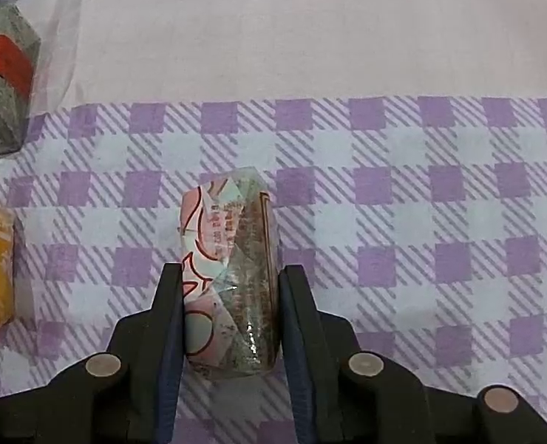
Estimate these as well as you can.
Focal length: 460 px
The pink packet near (231, 274) nearer to the lens than the tabletop near (457, 215)? (Y/N)
Y
Distance of the spot at pixel (494, 96) from the lens, in centimeters?
15.7
Depth of the spot at pixel (24, 209) from the viewer, in centimeters?
15.4
What's the depth to the spot at pixel (477, 315), in centimeters?
13.7
How far is the spot at pixel (525, 72) from the tabletop near (457, 215), in centimeters?
7.2
